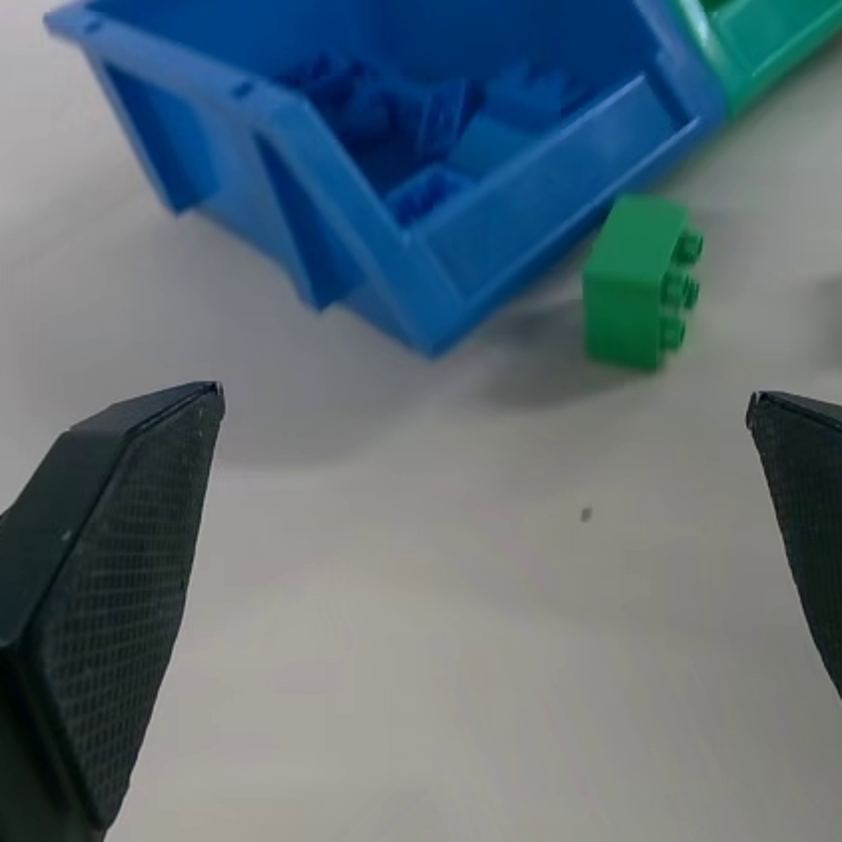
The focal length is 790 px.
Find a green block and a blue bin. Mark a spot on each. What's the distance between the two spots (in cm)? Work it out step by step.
Green block: pixel (645, 282), depth: about 18.2 cm
Blue bin: pixel (392, 264), depth: about 18.6 cm
Offset in the image plane: about 5.9 cm
Depth offset = 18.6 - 18.2 = 0.4 cm
Straight-line distance = sqrt(offset in the image plane^2 + depth offset^2) = sqrt(5.9^2 + 0.4^2) = 5.9 cm
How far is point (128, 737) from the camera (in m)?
0.071
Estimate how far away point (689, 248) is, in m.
0.195
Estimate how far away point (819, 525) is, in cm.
8.6
